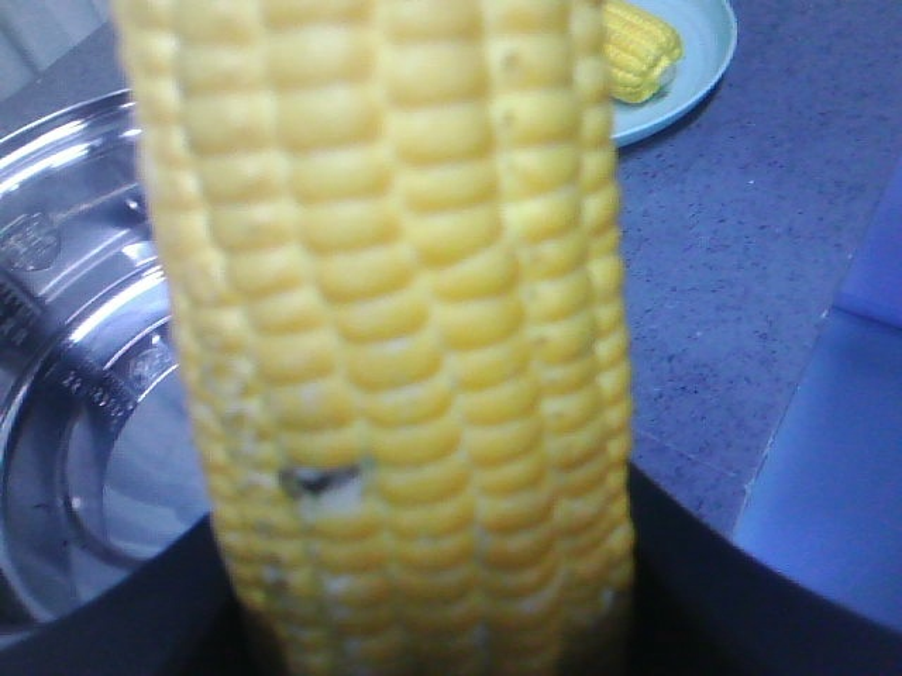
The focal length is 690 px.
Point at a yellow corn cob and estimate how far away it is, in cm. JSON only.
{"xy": [381, 183], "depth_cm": 6.1}
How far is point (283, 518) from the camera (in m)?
0.072
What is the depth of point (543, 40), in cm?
6.2
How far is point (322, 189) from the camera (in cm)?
6.1
